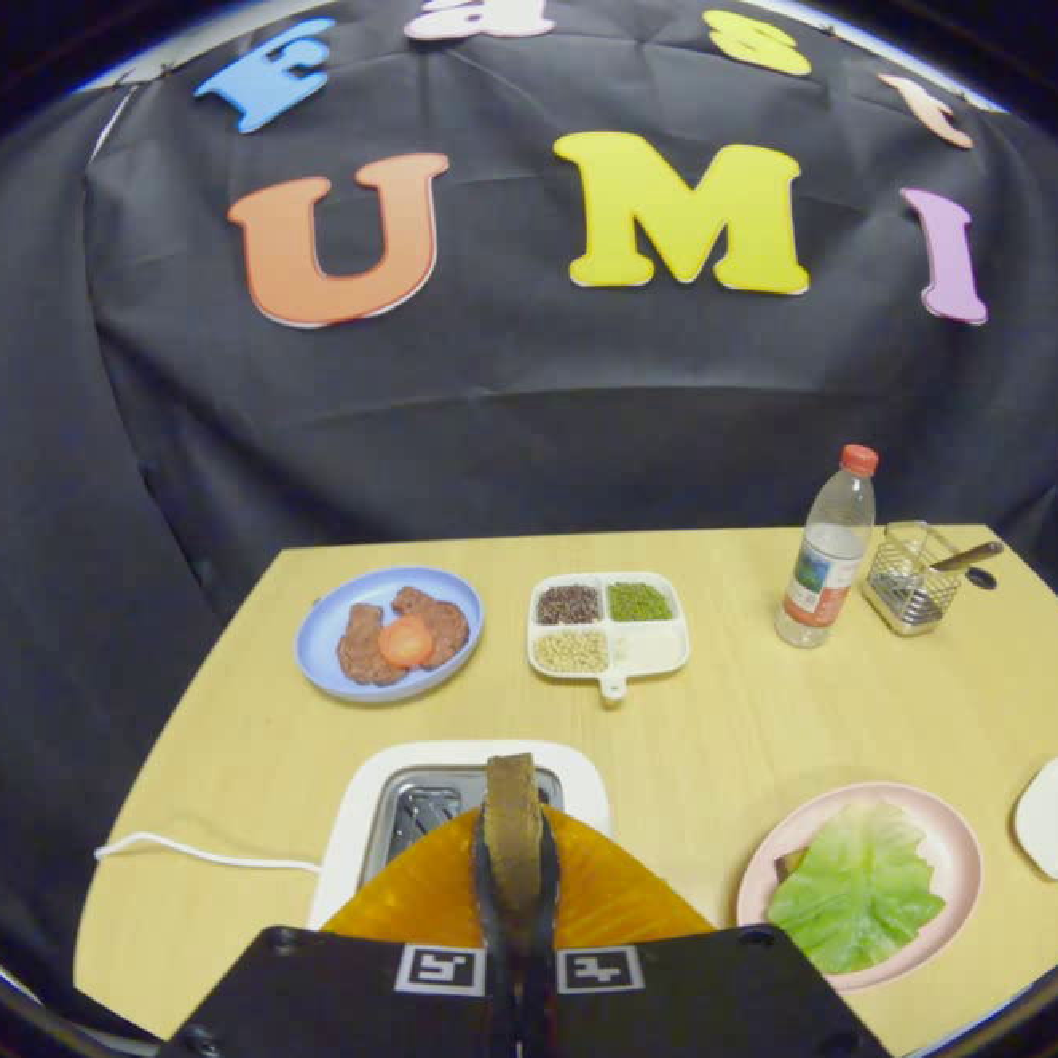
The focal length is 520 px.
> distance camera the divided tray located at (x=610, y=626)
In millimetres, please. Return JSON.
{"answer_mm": 506}
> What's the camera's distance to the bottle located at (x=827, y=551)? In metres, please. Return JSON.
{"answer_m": 0.410}
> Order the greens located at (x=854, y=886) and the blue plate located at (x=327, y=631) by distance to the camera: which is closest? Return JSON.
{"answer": "greens"}
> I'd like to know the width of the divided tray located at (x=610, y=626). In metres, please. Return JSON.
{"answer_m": 0.162}
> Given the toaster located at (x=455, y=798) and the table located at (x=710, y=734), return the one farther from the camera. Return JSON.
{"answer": "table"}
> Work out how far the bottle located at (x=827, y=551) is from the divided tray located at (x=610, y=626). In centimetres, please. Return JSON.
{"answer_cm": 22.8}
